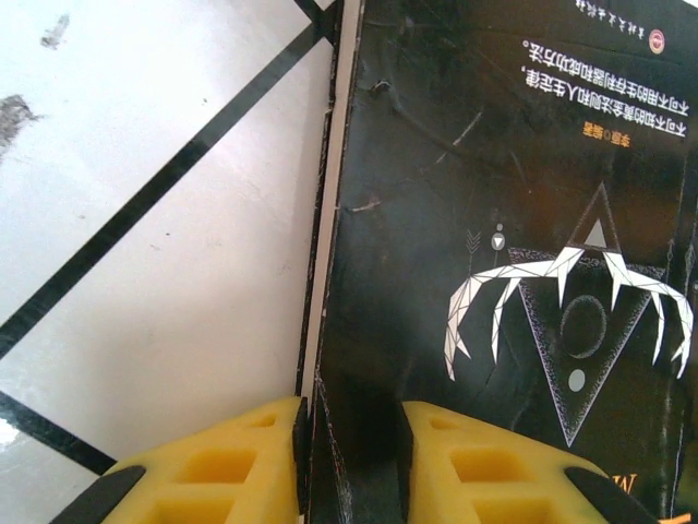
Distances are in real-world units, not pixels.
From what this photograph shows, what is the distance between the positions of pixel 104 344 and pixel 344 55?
0.077m

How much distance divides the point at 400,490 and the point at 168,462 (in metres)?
0.054

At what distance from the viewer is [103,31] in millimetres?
80

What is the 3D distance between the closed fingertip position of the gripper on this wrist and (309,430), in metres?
0.010

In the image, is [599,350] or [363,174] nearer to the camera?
[363,174]

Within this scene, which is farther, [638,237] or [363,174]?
[638,237]

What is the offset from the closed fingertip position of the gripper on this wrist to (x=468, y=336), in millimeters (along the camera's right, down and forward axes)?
(27, -17, 7)

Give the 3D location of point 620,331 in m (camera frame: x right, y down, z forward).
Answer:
(0.076, 0.019, 0.119)

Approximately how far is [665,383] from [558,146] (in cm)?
8.1

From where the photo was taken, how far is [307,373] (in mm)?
93

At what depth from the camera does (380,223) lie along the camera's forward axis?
9.1cm

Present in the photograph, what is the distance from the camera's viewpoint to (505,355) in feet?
0.343

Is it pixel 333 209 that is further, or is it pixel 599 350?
pixel 599 350

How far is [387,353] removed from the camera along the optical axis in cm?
9.3

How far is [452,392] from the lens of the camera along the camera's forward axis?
0.327 feet

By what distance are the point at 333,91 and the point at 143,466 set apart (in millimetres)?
80

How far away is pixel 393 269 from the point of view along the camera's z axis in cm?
9.3

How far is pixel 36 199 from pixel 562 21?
0.404ft

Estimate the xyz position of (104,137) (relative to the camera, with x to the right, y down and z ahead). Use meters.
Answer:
(-0.046, -0.024, 0.081)

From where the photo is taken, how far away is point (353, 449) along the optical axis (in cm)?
9.2

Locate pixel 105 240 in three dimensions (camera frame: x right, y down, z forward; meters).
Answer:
(-0.046, -0.005, 0.082)

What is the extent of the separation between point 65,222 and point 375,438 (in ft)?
0.247

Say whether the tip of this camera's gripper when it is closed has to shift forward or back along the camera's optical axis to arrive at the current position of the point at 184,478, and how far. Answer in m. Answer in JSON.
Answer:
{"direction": "back", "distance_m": 0.028}

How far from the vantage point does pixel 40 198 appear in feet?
0.256

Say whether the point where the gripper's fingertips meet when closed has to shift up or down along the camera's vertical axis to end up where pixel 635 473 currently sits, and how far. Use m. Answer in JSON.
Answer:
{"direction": "down", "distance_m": 0.027}
